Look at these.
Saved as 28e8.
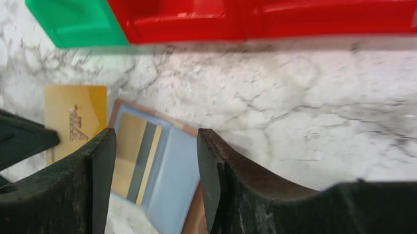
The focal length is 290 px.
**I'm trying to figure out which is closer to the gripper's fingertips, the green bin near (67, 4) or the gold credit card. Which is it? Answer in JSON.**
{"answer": "gold credit card"}

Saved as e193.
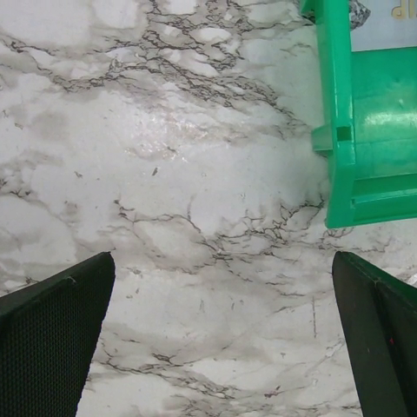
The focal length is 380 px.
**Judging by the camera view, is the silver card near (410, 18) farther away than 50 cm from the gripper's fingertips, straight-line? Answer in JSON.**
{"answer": false}

